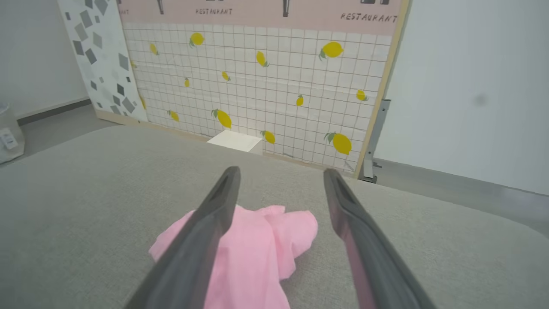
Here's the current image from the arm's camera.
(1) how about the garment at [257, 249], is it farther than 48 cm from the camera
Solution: no
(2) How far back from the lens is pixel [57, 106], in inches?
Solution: The estimated depth of pixel [57, 106] from the camera is 61.9 in.
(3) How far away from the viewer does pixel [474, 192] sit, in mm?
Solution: The z-distance from the camera to pixel [474, 192] is 921 mm.
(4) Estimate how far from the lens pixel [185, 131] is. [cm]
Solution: The camera sees pixel [185, 131] at a depth of 121.7 cm.
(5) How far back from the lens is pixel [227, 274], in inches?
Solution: The distance from the camera to pixel [227, 274] is 7.0 in.
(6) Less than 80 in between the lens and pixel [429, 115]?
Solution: yes
